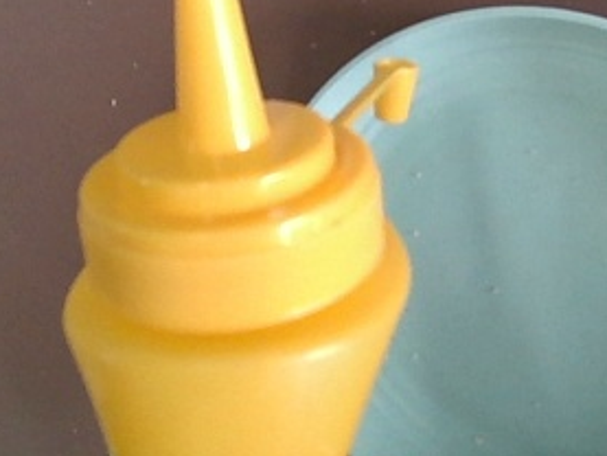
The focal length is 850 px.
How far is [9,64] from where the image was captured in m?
0.40

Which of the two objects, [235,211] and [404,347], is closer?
[235,211]

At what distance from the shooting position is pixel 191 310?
97mm

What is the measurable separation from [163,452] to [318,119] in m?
0.04

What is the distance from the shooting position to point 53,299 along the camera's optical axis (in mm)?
435

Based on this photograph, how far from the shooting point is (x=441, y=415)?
0.34m

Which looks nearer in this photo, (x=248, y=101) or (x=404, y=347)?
(x=248, y=101)

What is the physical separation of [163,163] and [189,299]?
16 mm

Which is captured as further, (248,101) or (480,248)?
(480,248)

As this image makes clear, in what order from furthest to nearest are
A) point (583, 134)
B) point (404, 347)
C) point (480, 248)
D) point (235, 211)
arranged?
1. point (404, 347)
2. point (480, 248)
3. point (583, 134)
4. point (235, 211)

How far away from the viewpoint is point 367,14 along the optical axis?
307 millimetres

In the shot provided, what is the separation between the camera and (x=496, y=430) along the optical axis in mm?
330

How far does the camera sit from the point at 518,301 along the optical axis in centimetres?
31.0

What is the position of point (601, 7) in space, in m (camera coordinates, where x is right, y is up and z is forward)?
(0.098, 0.072, 0.267)

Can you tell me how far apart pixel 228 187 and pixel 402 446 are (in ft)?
0.87

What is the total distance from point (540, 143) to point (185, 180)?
21.4 centimetres

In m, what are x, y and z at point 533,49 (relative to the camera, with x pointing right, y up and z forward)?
(0.074, 0.058, 0.266)

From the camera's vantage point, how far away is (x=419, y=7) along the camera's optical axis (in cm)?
29.7

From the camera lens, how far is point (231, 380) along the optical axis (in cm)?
9.7

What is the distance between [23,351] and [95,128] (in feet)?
0.46

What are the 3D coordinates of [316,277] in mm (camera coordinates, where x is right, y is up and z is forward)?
(2, -5, 97)

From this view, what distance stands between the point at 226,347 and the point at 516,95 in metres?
0.21

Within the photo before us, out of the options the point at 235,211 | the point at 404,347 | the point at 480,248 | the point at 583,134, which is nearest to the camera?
the point at 235,211
